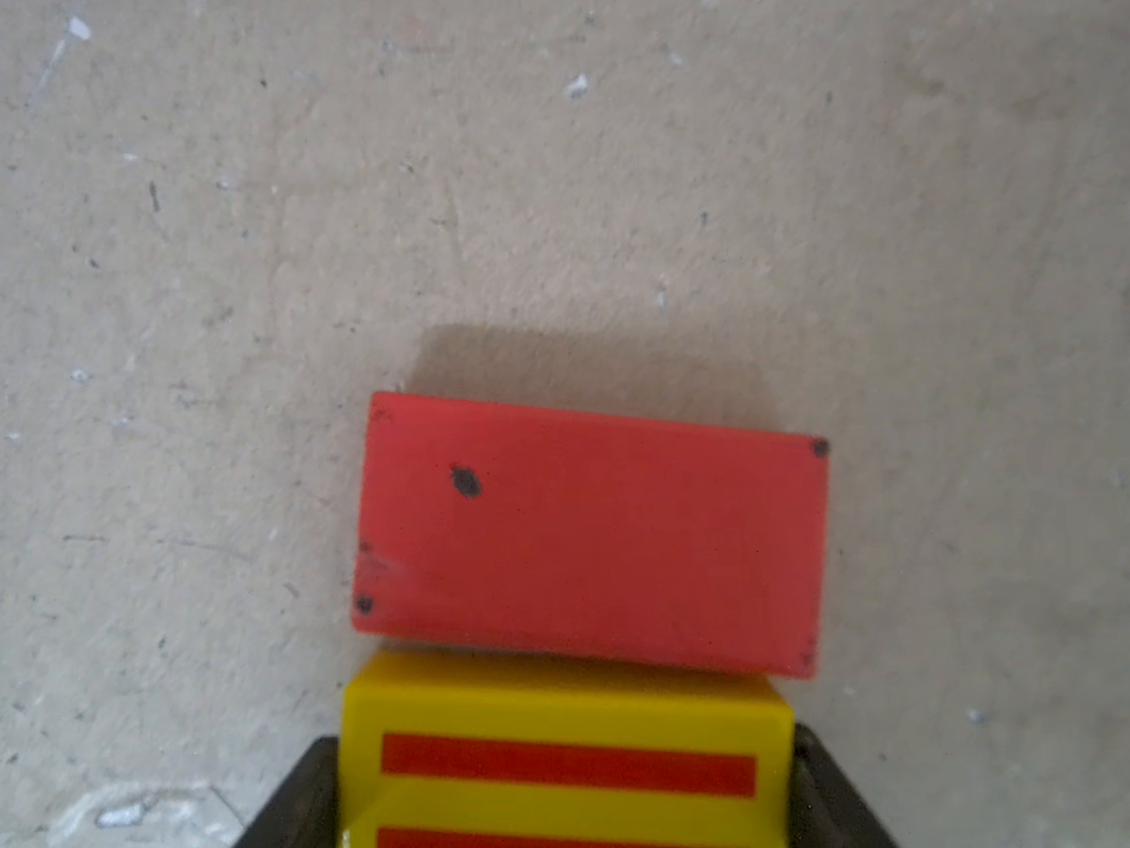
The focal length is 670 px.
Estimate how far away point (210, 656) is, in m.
0.10
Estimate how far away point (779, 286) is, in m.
0.10
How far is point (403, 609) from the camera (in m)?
0.09
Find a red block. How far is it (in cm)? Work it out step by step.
Position in the image: (571, 533)
Edge pixels: (360, 513), (822, 558)
Size in pixels = √((822 − 360)² + (558 − 513)²) = 464 px
Real size ≈ 5.9 cm
Depth = focal length × real size / size in pixels = 670 × 5.9 / 464 = 8.5 cm
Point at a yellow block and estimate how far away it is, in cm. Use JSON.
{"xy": [565, 798], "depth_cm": 8.1}
